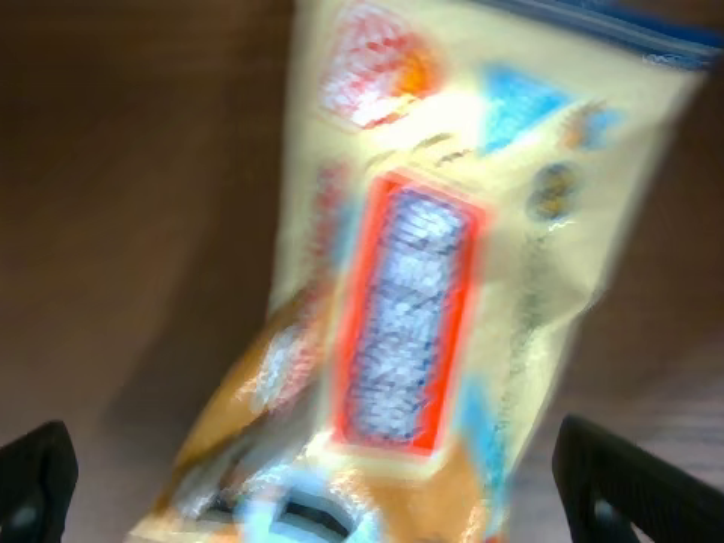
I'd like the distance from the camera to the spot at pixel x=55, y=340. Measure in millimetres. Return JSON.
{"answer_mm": 180}
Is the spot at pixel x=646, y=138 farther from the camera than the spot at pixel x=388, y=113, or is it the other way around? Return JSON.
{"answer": "spot at pixel x=646, y=138"}
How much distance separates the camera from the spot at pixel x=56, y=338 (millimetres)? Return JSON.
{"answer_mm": 180}
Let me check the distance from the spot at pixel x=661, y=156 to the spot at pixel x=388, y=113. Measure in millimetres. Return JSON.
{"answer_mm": 111}
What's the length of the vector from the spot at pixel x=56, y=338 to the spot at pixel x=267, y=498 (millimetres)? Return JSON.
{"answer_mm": 107}
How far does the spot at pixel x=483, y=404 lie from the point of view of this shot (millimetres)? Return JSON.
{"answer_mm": 158}
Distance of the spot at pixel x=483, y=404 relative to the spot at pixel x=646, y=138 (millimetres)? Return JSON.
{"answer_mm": 109}
